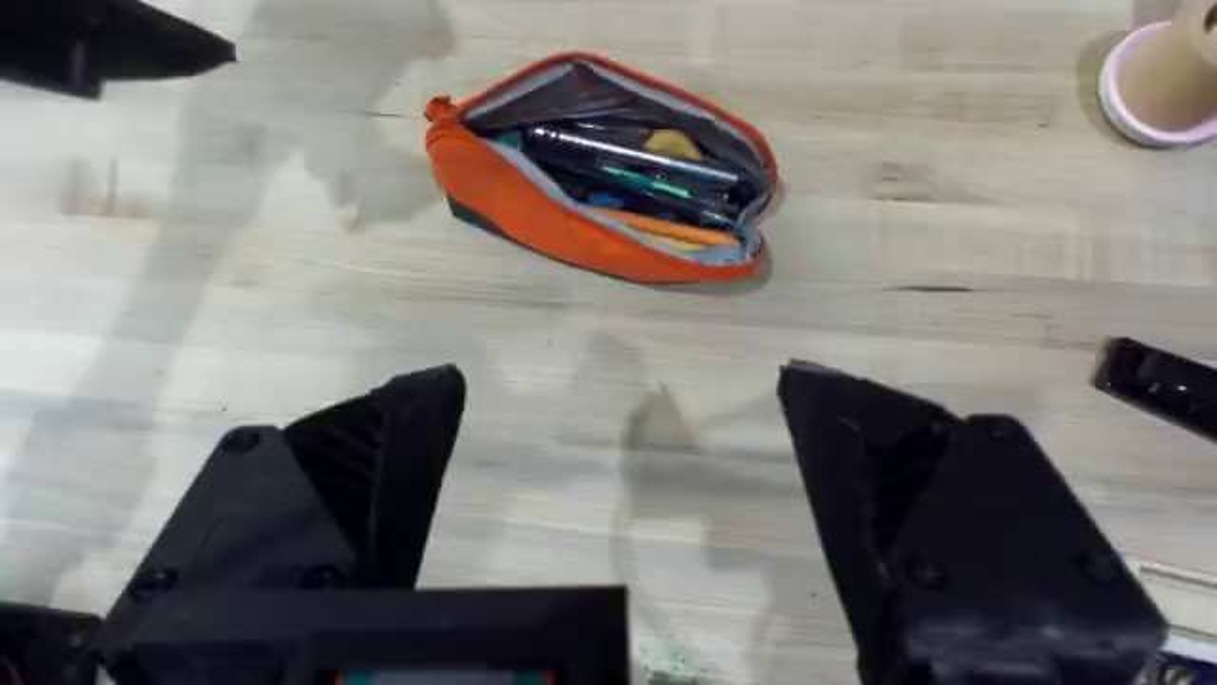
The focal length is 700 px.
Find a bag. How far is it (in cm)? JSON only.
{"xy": [598, 174], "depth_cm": 45.2}
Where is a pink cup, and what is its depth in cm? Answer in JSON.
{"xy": [1164, 78], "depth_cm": 40.2}
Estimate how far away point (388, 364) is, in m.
0.491
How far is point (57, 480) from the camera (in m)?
0.510
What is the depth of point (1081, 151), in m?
0.450
